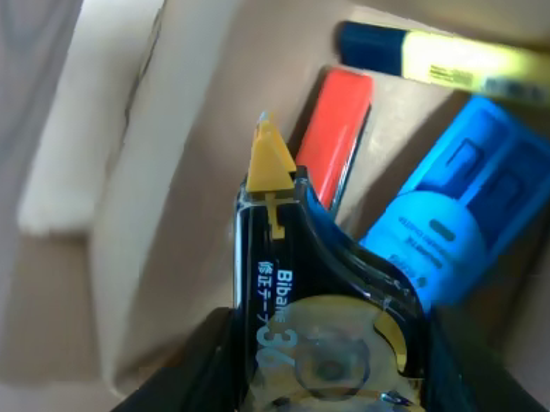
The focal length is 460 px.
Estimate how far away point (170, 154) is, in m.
0.172
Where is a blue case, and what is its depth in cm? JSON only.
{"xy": [488, 177], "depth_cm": 20.5}
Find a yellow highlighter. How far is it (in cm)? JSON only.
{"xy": [547, 80], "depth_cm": 19.6}
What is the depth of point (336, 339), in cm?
7.8
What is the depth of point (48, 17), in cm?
31.0
